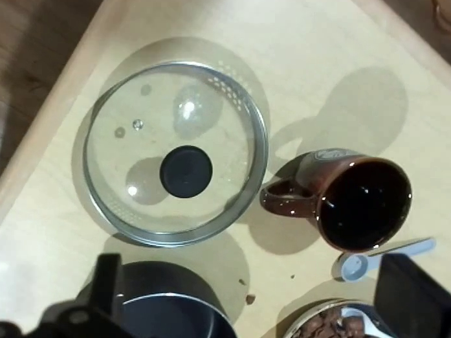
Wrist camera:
Operator: I'm about to grab the mug seen at (346, 191). How wide is it?
Robot: For the mug seen at (346, 191), the width is 8.7 cm.
Operator: Estimate the distance between the camera and the mug seen at (346, 191).
Robot: The camera's distance to the mug seen at (346, 191) comes out to 53.1 cm.
Operator: How big is the mug seen at (346, 191) along its longest side?
Robot: The physical length of the mug seen at (346, 191) comes to roughly 12.6 cm.
